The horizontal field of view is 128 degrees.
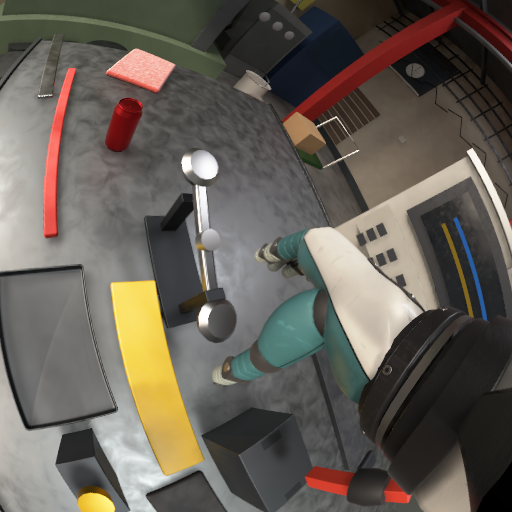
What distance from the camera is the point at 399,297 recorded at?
0.072 meters

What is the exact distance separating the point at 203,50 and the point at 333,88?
1.817 meters

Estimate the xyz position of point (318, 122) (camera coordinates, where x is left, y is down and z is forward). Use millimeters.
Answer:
(-1578, -3371, 4980)

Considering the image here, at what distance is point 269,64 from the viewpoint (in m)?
3.161

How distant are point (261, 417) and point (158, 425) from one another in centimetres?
20.0

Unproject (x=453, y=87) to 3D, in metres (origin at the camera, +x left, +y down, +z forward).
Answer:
(-4.045, -3.451, 2.506)

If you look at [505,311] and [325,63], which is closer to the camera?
[505,311]

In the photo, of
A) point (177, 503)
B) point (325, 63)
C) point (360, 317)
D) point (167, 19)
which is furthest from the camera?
point (325, 63)

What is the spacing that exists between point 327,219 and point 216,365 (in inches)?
32.52

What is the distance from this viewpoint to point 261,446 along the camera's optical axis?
0.948ft

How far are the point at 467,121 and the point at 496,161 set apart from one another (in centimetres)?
96.2

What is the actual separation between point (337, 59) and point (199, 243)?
5.373 m

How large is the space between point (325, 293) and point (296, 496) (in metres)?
0.726

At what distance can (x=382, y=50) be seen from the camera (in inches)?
72.77

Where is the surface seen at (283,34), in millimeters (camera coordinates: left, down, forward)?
(-459, -3700, 2545)

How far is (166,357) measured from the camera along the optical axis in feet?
1.210

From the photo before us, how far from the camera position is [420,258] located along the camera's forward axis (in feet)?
4.535

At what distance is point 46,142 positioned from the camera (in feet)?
1.073

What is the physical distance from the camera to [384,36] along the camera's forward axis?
3.161 m

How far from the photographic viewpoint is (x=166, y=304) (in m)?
0.412

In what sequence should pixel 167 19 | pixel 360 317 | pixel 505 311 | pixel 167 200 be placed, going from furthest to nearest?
pixel 167 19 > pixel 505 311 > pixel 167 200 > pixel 360 317

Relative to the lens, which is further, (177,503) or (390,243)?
(390,243)
